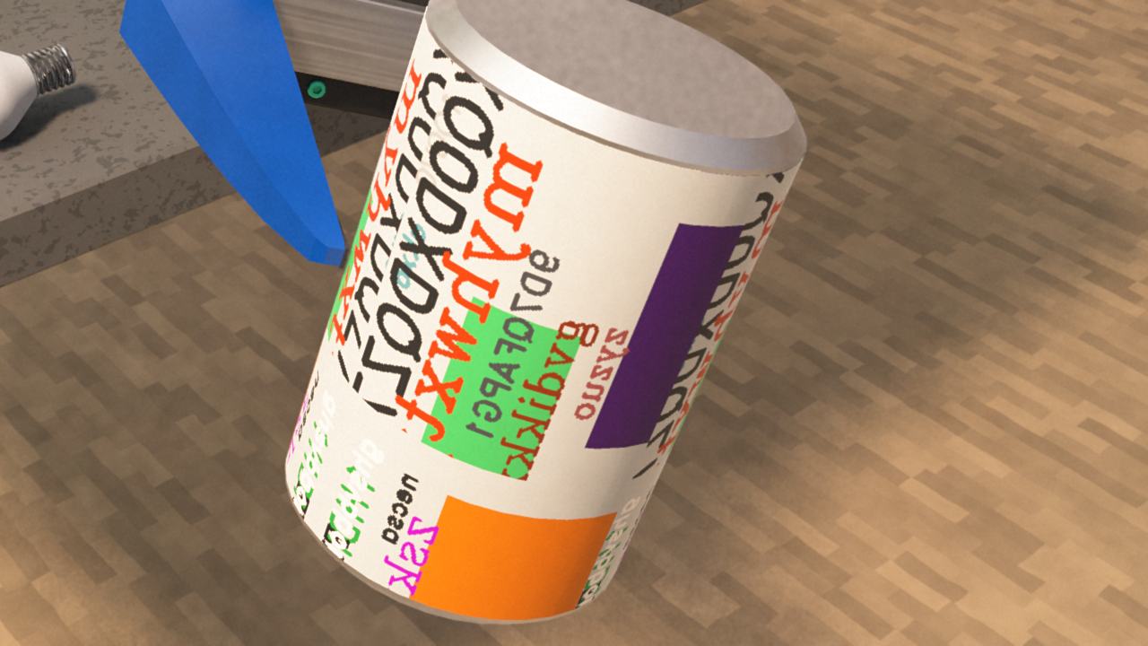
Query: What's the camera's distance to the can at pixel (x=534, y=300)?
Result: Looks like 0.3 m.
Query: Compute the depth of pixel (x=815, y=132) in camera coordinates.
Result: Maybe 2.2 m.
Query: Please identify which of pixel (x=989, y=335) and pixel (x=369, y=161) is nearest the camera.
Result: Pixel (x=989, y=335) is in front.
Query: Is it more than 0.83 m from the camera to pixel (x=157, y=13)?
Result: nope
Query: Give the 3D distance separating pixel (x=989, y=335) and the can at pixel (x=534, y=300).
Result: Best guess: 1.7 m.
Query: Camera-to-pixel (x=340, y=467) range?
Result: 0.3 m from the camera.
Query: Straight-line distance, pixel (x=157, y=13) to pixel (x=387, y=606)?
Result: Close to 1.2 m.
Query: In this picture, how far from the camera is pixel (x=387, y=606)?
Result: Its depth is about 1.5 m.
